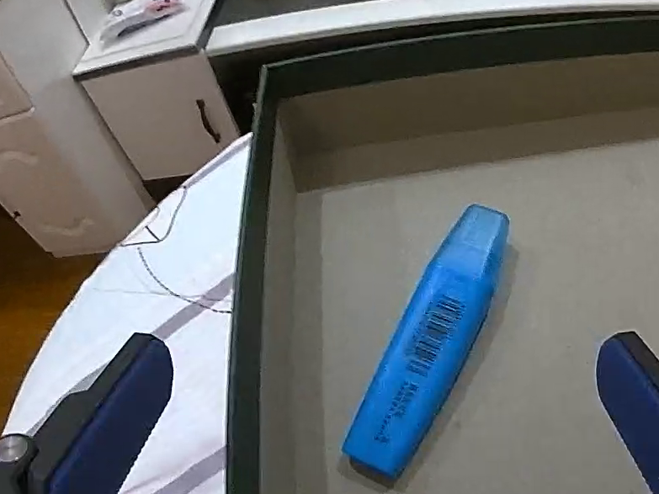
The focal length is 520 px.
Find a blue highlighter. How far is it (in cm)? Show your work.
Pixel: (422, 361)
Endpoints: (398, 324), (466, 357)
Span in the image = sqrt((466 - 398)^2 + (357 - 324)^2) = 76 px
Real span: about 2.6 cm
Distance from the camera = focal length * real span / span in the image = 520 * 2.6 / 76 = 17.8 cm
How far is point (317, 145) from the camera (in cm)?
23.9
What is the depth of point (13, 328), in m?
1.057
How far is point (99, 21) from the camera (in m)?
1.023
